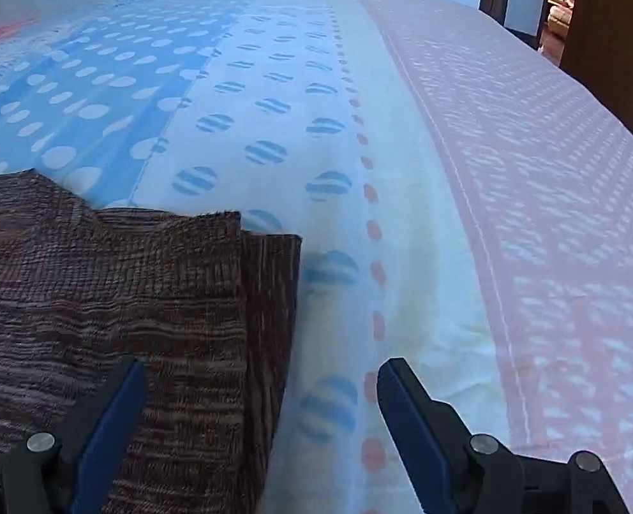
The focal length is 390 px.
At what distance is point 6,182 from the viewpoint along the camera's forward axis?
21.4 cm

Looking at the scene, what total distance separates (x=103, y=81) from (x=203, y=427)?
0.413 metres

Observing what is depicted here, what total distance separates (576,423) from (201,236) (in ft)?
0.690

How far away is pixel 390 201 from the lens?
242 mm

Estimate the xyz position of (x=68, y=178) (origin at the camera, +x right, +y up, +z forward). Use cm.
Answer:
(-18.0, 5.9, 24.2)

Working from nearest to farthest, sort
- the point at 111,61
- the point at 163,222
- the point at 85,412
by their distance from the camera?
1. the point at 85,412
2. the point at 163,222
3. the point at 111,61

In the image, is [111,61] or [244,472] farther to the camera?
[111,61]

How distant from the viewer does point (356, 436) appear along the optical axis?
0.144 metres

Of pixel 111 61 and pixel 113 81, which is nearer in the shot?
pixel 113 81

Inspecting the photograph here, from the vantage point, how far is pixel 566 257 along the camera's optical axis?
0.726ft

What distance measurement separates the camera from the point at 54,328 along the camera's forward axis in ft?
0.503

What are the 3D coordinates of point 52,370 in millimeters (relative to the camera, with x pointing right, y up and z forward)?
(-115, -51, 140)

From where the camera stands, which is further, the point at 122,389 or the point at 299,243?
the point at 299,243

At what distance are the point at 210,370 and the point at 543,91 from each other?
52.8 centimetres

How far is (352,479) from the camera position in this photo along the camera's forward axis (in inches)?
5.20

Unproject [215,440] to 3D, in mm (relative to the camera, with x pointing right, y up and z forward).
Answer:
(-36, -69, 132)

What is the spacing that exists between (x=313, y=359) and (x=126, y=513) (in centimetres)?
10.0

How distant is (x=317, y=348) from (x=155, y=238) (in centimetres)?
9.9

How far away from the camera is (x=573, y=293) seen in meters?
0.201

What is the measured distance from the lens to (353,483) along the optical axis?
0.131 metres

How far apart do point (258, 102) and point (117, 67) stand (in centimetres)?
23.4

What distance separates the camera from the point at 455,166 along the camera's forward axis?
27.7 cm

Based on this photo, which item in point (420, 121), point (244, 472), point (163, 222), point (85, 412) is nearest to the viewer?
point (85, 412)
